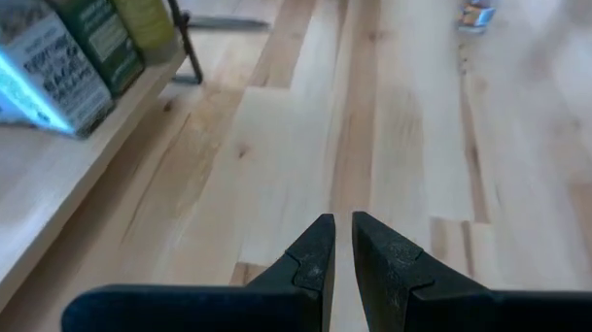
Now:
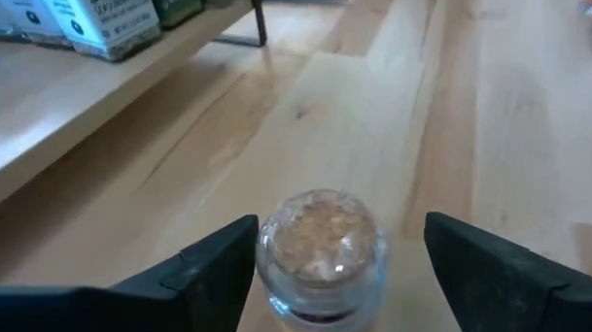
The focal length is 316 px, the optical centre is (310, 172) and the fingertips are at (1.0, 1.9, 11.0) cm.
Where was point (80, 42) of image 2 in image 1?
[46, 127]
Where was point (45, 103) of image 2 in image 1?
[33, 189]
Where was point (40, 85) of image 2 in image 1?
[21, 171]
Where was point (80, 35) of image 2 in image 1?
[46, 123]
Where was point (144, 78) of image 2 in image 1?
[110, 149]
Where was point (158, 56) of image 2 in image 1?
[117, 127]
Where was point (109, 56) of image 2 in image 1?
[76, 136]
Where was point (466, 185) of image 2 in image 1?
[365, 200]
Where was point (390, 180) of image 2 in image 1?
[313, 205]
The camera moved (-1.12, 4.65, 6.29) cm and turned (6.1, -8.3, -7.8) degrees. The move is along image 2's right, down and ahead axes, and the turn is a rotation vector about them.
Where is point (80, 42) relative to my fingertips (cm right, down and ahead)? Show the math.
Same point in image 1: (46, 127)
Lens distortion: small
With the camera's turn undone = (46, 127) rotated by (-6.1, 8.3, 7.8) degrees = (124, 135)
Shift in y = 135 - 42 = 93 px
Pixels from centre = 135 - 172 = -37 px
Depth = (focal length * move down - pixels from centre * move ahead) / shift = (316 * 4.65 - (-37) * 6.29) / 93 = (1469.4 - (-232.73)) / 93 = 1702.13 / 93 = 18.3 cm
Right of the camera ~ -13.5 cm
Down from the camera ~ -7.7 cm
From the fingertips = (right, down, depth) - fingertips = (-13.5, -7.7, 18.3) - (1.0, 1.9, 11.0) = (-14.5, -9.6, 7.3) cm
Between the fingers? no
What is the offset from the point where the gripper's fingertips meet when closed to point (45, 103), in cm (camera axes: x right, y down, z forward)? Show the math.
Same point in image 1: (33, 189)
Lens distortion: small
With the camera's turn undone = (33, 189) rotated by (-6.1, 8.3, 7.8) degrees = (102, 188)
Shift in y = 188 - 103 = 85 px
Pixels from centre = 188 - 172 = 16 px
Depth = (focal length * move down - pixels from centre * move ahead) / shift = (316 * 4.65 - 16 * 6.29) / 85 = (1469.4 - 100.64) / 85 = 1368.76 / 85 = 16.1 cm
Right of the camera ~ -13.7 cm
Down from the camera ~ -3.6 cm
From the fingertips = (right, down, depth) - fingertips = (-13.7, -3.6, 16.1) - (1.0, 1.9, 11.0) = (-14.7, -5.5, 5.1) cm
Between the fingers? no
